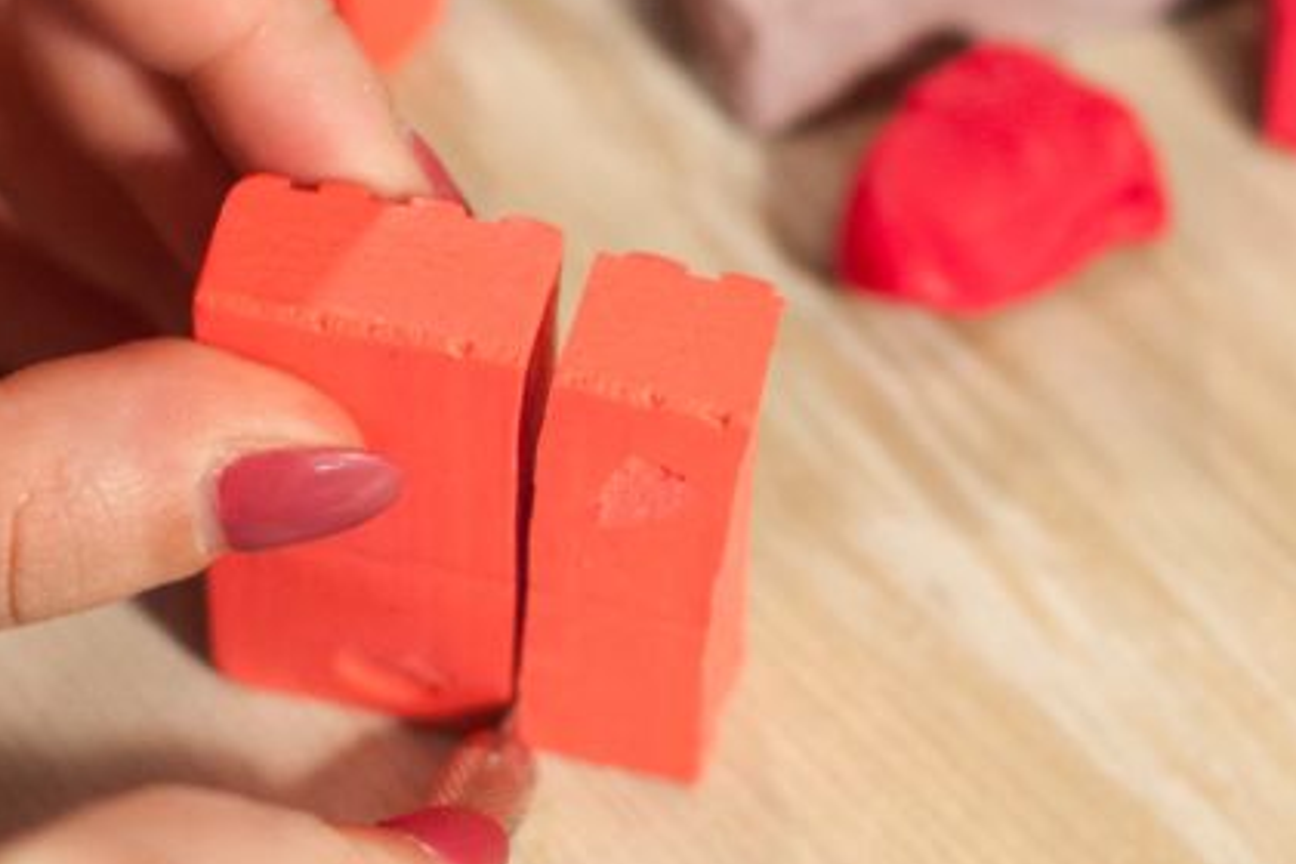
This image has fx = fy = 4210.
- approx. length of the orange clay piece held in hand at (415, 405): 3.6 cm
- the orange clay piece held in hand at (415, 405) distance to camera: 29.0 cm
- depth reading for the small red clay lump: 33.9 cm
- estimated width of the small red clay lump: 2.6 cm
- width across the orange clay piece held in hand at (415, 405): 2.3 cm
